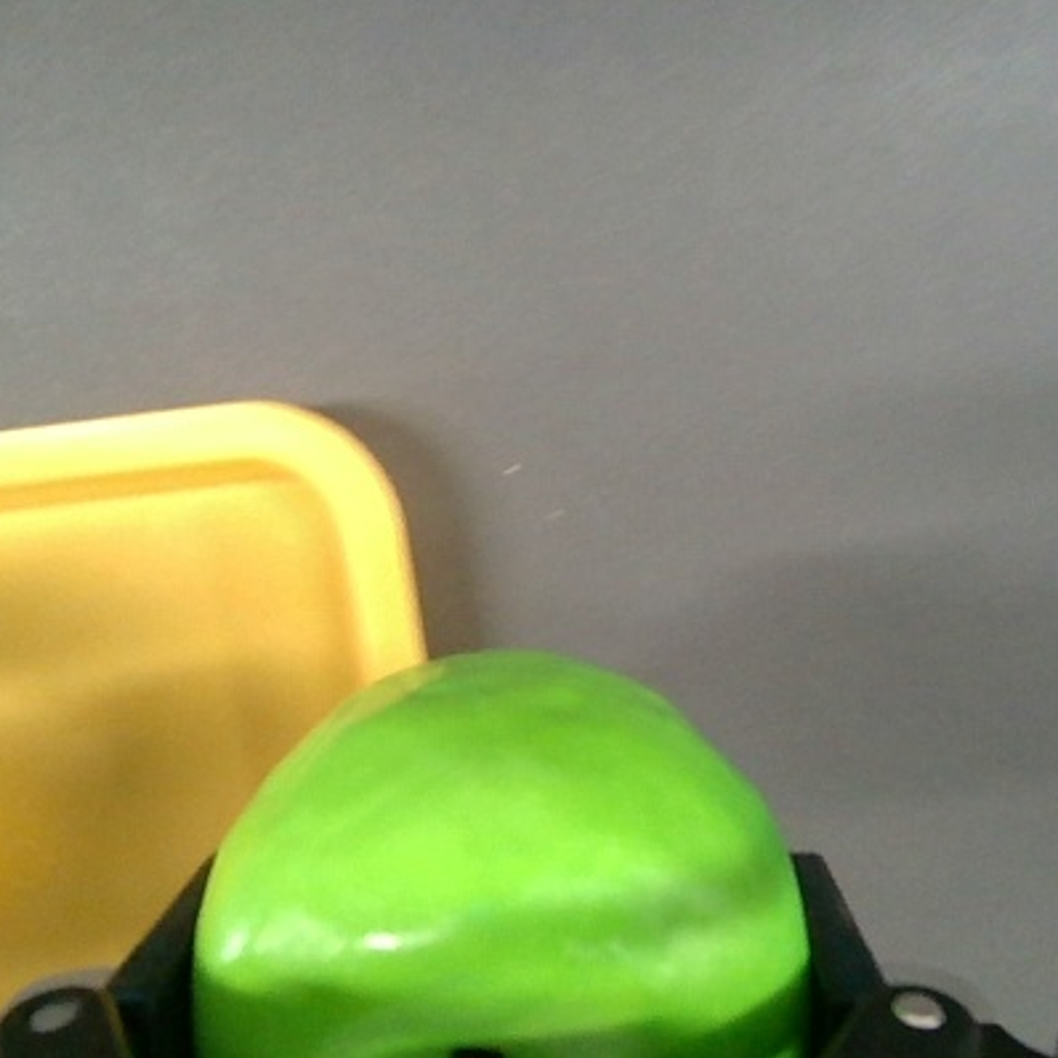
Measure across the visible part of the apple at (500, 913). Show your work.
Physical span ≈ 7.7 cm
Edges: (200, 913), (804, 913)
Span in pixels = 804 - 200 = 604 px
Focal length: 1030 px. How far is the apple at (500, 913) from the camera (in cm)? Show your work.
Depth = focal length · physical span / span in pixels = 1030 · 7.7 / 604 = 13.1 cm
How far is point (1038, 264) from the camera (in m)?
0.273
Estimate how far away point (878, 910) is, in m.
0.316
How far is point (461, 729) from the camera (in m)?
0.138
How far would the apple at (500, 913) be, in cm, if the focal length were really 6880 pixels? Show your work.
Depth = focal length · physical span / span in pixels = 6880 · 7.7 / 604 = 87.7 cm
